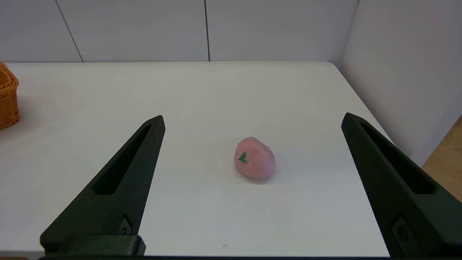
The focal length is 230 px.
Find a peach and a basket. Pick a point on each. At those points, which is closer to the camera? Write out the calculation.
Peach: pixel (254, 157), depth ≈ 33.3 cm
Basket: pixel (7, 95), depth ≈ 44.5 cm
Depths: 33.3 < 44.5
Answer: peach
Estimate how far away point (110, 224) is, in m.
0.068
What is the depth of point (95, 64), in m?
0.734
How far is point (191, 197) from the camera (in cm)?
33.5
